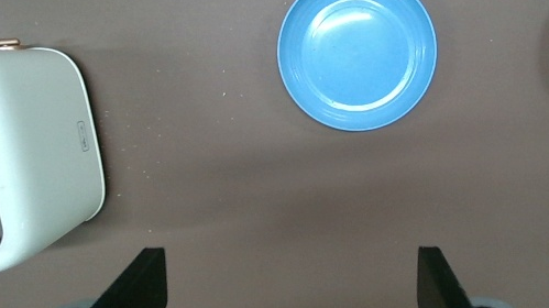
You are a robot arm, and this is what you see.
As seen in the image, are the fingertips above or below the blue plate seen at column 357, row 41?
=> In the image, the fingertips are below the blue plate seen at column 357, row 41.
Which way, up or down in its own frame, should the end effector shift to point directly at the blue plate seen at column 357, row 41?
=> In gripper coordinates, pointing straight at the blue plate seen at column 357, row 41 requires the gripper to move up.
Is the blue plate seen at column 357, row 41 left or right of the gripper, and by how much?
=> Roughly 0.056 meters right for the blue plate seen at column 357, row 41.
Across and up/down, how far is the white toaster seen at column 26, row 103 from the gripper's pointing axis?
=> The sideways and vertical offset from the gripper's axis to the white toaster seen at column 26, row 103 is 0.290 meters left and 0.029 meters up.
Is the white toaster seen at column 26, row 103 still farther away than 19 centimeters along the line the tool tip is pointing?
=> yes
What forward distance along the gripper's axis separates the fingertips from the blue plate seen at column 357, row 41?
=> That'd be 0.392 meters.
